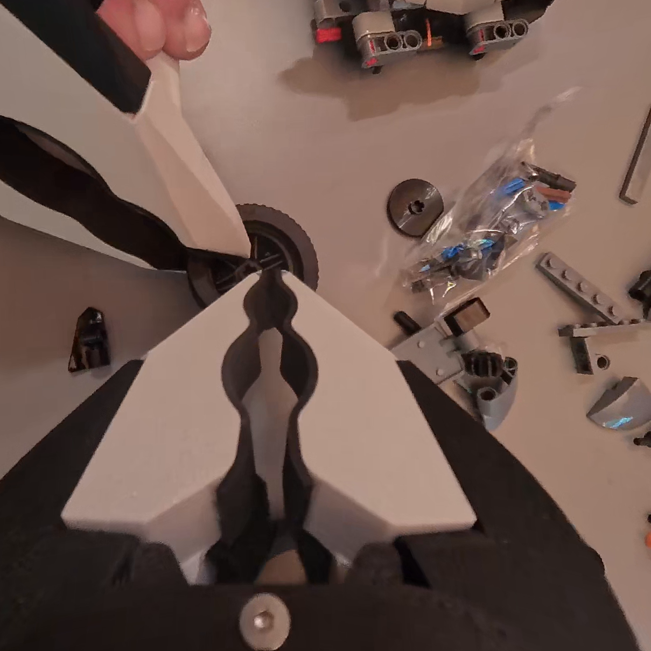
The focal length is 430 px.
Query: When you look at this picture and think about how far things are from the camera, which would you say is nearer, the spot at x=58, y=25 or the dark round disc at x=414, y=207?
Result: spot at x=58, y=25
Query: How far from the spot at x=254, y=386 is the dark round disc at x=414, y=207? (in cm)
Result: 9.9
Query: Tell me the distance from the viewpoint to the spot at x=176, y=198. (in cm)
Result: 10.8
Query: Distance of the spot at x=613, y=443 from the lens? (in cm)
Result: 21.1
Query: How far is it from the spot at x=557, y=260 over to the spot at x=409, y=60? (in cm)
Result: 10.6
